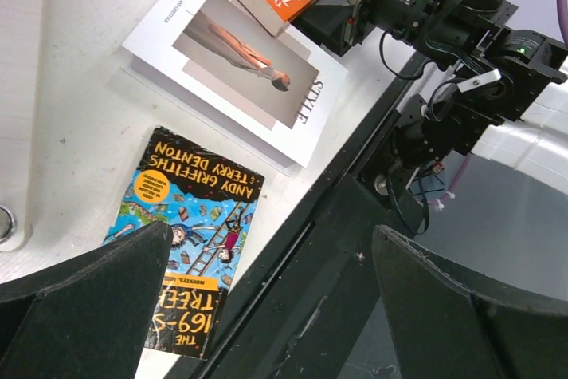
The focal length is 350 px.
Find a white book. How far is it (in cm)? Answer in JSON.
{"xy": [259, 81], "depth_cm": 38.3}
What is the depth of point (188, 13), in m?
0.358
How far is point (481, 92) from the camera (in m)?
0.350
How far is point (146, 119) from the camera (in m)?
0.362
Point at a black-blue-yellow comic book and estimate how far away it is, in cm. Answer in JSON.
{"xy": [193, 191], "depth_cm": 35.1}
